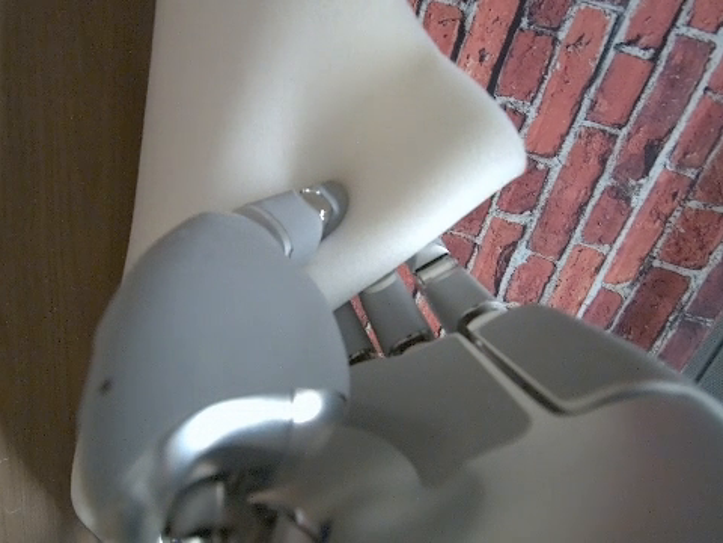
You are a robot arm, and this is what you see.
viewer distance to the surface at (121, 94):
24.9 cm
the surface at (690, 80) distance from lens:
56.9 cm
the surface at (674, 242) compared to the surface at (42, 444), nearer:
the surface at (42, 444)
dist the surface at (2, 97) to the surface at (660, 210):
81.0 cm
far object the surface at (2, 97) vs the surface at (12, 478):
the surface at (12, 478)
